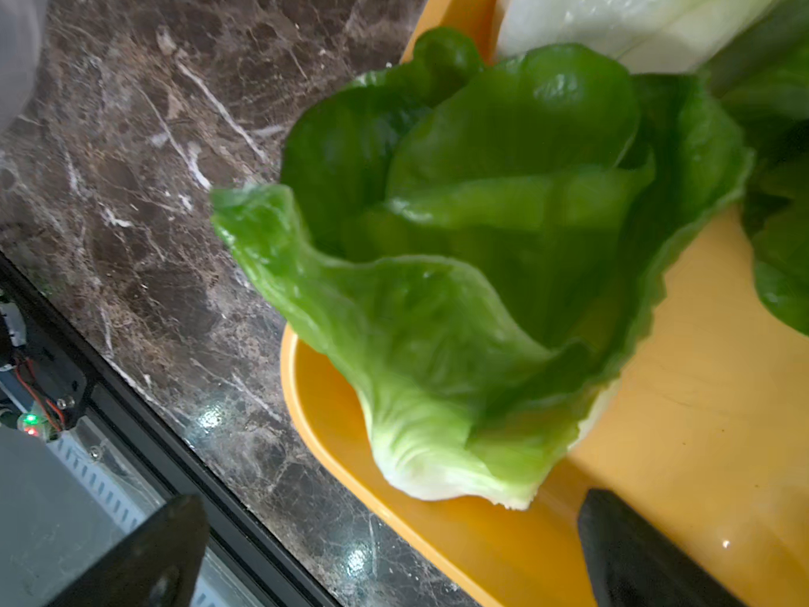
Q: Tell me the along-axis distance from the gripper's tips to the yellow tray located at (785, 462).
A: 2.7 in
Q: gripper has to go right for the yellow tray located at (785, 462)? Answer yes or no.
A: yes
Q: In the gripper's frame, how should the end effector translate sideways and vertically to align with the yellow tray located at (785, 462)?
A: right 7.1 in, down 2.3 in
